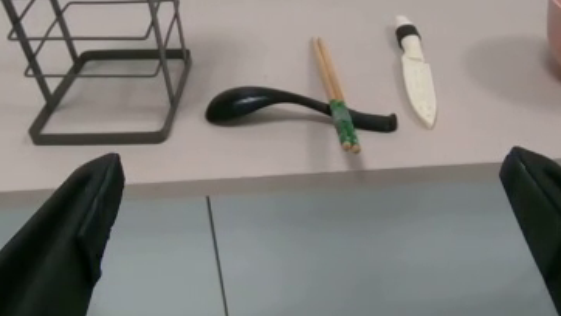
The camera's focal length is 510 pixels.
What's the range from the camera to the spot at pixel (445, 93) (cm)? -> approx. 47.7 cm
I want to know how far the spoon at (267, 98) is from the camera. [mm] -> approx. 433 mm
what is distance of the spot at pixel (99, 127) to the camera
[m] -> approx. 0.444 m
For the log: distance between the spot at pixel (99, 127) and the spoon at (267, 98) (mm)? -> approx. 148 mm
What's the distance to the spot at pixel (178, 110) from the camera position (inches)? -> approx. 18.2 in
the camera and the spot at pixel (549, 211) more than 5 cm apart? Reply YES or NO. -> YES
